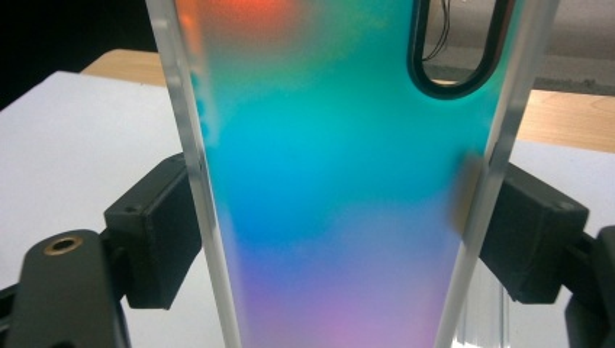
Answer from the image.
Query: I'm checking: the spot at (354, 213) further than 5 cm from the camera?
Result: yes
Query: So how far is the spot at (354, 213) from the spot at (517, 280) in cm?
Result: roughly 4.4 cm
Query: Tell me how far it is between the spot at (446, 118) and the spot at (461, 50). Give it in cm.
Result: roughly 171.9 cm
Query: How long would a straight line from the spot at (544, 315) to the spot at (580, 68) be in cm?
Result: roughly 159.5 cm
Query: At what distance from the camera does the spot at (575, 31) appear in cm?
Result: roughly 141.9 cm
